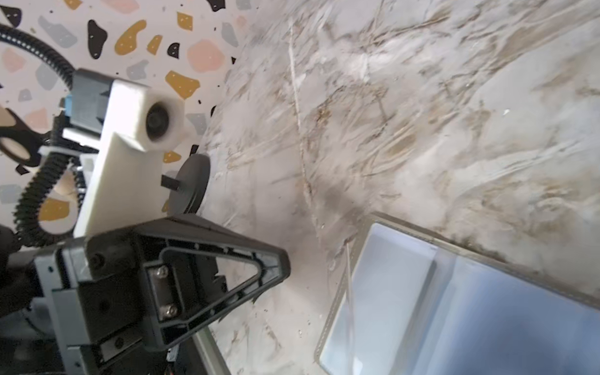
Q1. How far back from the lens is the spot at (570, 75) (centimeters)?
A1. 15.6 centimeters

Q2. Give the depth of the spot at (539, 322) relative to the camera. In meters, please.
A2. 0.120 meters

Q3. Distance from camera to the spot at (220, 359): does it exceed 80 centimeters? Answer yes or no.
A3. no

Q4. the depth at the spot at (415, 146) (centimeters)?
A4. 22.3 centimeters

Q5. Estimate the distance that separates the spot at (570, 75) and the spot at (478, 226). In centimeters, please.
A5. 8.6 centimeters

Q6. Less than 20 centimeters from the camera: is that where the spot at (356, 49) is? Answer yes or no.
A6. no

